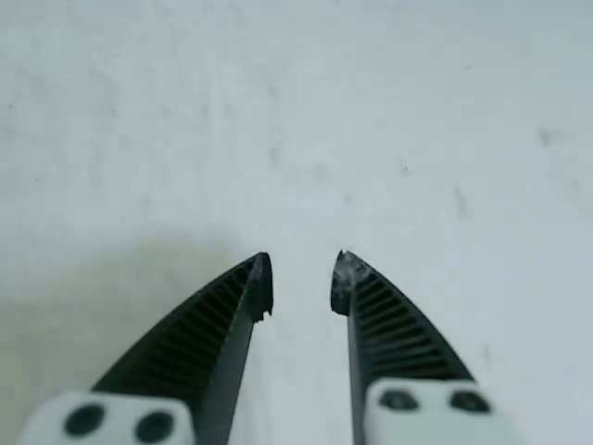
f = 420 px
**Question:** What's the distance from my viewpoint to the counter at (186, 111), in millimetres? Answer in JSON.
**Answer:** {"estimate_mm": 176}

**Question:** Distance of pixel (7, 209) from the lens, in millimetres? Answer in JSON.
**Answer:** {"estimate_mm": 144}

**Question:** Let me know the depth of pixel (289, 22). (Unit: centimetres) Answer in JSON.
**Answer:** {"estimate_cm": 20}

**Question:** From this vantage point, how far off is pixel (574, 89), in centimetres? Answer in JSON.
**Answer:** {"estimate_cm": 27}

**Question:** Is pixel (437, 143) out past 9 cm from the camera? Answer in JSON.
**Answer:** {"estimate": true}

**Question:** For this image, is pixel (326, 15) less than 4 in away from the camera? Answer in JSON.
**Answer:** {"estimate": false}

